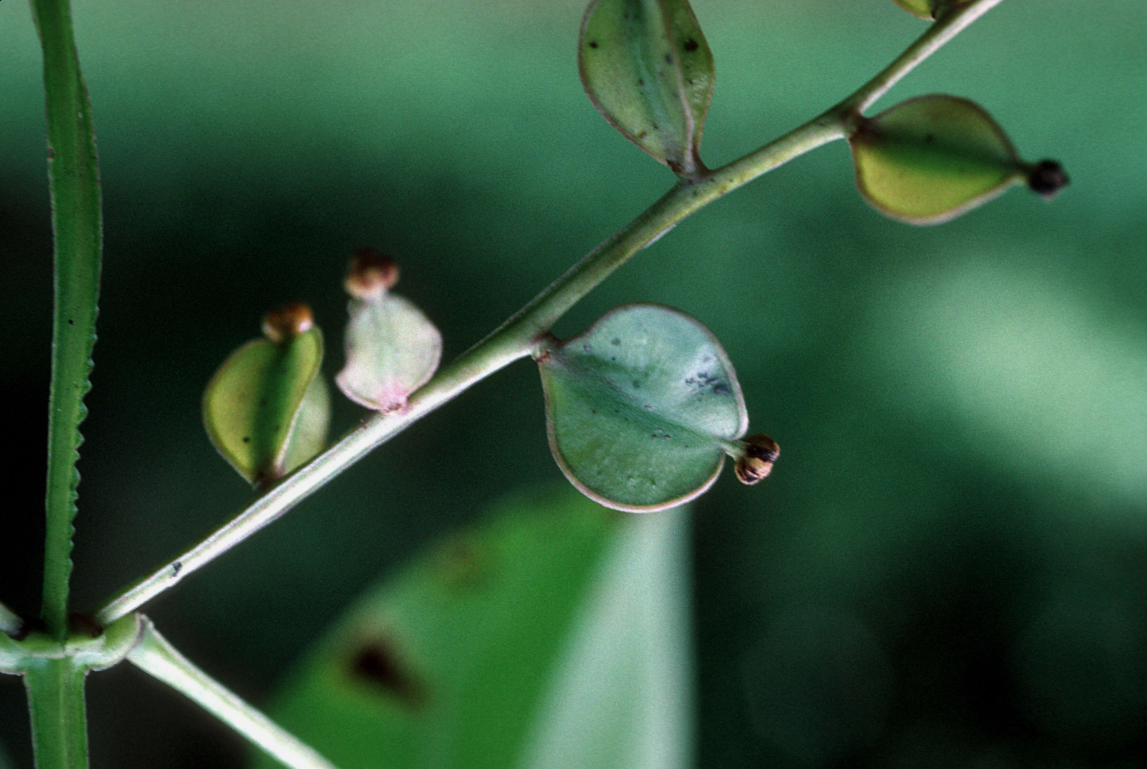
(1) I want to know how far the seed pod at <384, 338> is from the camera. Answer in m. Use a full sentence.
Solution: In this image, the depth of the seed pod at <384, 338> is roughly 0.097 m.
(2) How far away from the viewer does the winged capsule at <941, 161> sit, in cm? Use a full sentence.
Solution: From where the picture was taken, the winged capsule at <941, 161> is about 8.9 cm away.
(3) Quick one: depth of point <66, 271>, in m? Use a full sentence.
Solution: The distance between the lens and point <66, 271> is 0.094 m.
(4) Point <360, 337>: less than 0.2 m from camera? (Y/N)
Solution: Y
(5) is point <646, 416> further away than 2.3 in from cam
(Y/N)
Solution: Y
